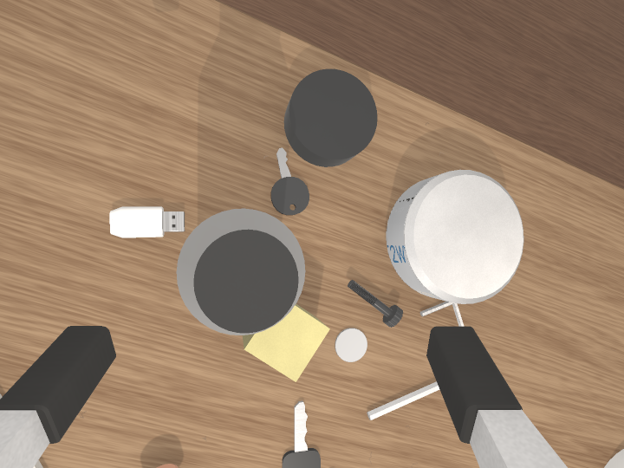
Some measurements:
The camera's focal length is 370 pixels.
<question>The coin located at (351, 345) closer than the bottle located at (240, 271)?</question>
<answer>no</answer>
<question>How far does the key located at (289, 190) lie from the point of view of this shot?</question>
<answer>roughly 0.238m</answer>
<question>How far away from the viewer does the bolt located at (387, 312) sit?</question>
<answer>roughly 0.242m</answer>
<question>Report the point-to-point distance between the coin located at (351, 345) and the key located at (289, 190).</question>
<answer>roughly 0.110m</answer>
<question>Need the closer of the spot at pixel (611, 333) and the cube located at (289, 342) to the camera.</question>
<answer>the cube located at (289, 342)</answer>
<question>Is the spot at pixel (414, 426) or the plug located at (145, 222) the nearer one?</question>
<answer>the plug located at (145, 222)</answer>
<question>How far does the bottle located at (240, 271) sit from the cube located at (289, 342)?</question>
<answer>roughly 0.109m</answer>
